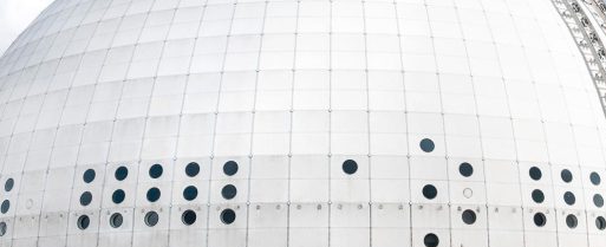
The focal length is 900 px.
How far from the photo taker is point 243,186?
3364 centimetres

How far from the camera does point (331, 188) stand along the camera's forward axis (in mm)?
33230

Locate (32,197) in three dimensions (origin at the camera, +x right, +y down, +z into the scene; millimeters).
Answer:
(-10912, 3031, 37643)

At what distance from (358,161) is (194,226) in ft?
21.5

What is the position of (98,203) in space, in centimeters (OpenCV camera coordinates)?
(-786, 312, 3565)

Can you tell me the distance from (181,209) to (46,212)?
6398mm

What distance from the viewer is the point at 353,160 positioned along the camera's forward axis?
3351cm

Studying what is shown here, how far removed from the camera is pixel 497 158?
33795mm

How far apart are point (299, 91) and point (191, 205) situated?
19.5 feet

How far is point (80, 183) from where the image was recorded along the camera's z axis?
3641cm

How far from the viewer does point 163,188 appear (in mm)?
34592

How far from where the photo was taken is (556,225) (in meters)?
33.6

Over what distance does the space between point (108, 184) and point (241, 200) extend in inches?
224

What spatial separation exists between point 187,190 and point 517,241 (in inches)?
495

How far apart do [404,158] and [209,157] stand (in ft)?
24.1

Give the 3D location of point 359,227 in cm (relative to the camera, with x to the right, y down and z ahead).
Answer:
(208, 382, 3288)

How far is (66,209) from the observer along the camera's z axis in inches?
1432

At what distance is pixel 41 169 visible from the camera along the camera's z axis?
37920 mm
